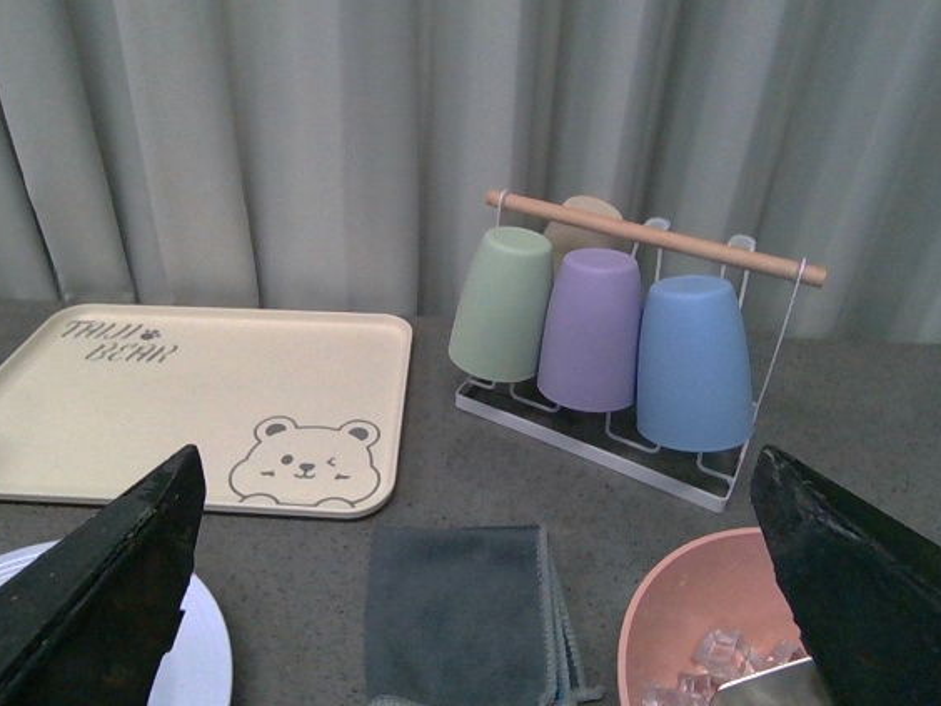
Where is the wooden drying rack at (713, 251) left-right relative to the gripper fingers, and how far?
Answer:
205 millimetres right.
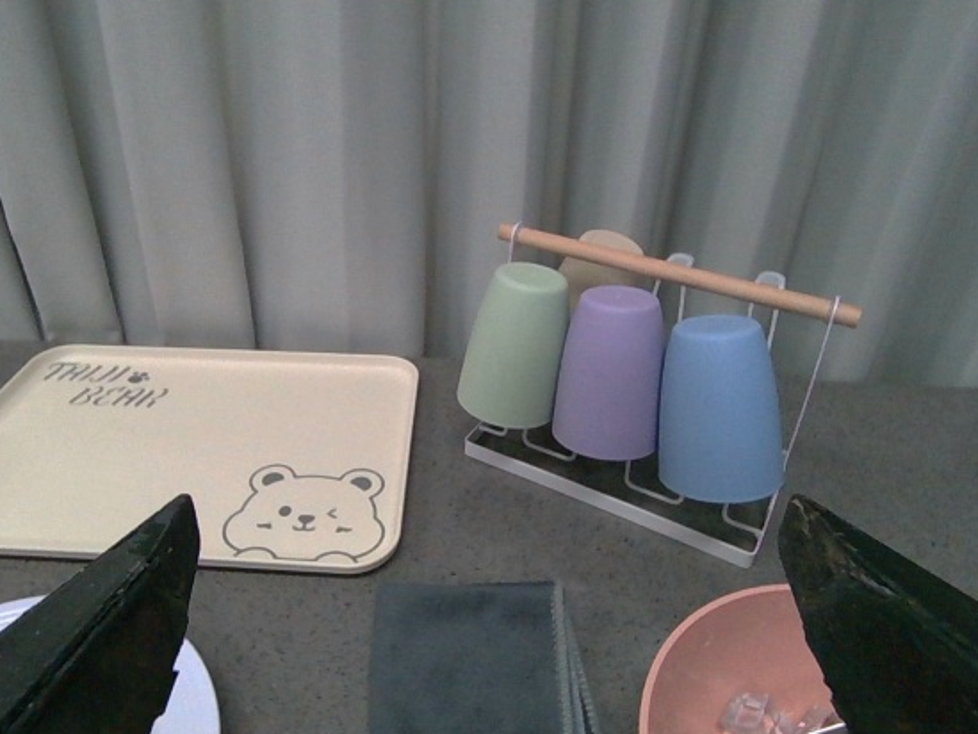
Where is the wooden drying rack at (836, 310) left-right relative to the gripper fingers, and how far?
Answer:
250 millimetres right.
